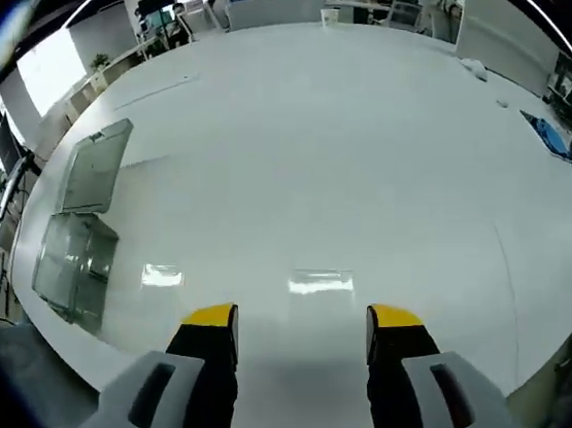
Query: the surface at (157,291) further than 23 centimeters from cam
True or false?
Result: false
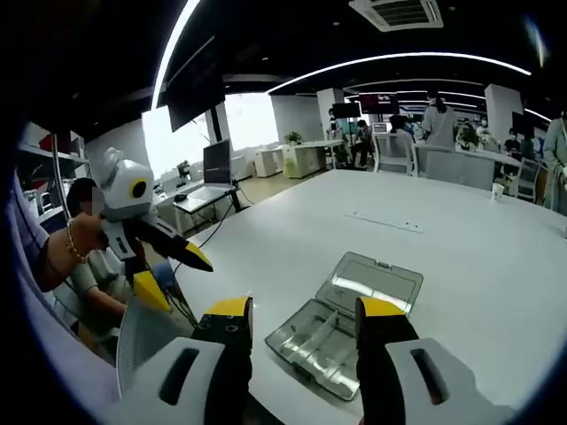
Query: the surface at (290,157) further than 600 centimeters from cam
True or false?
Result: false
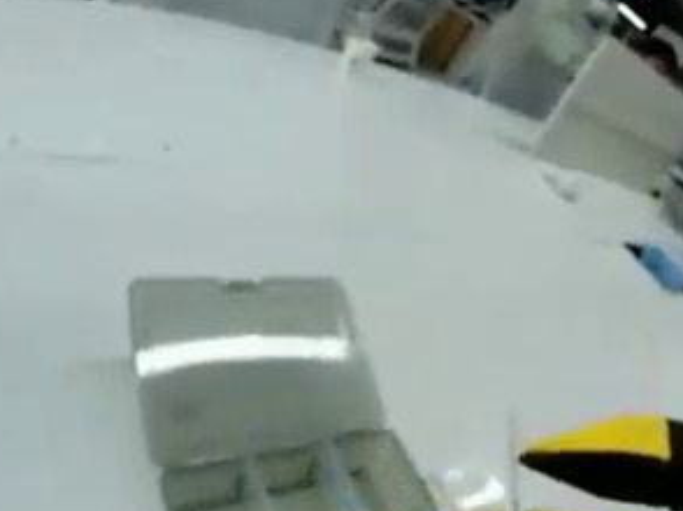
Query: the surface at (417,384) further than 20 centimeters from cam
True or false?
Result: true
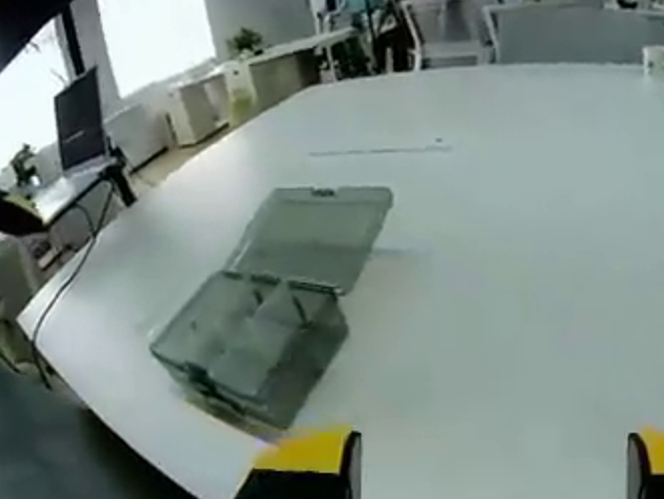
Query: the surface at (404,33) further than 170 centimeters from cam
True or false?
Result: true
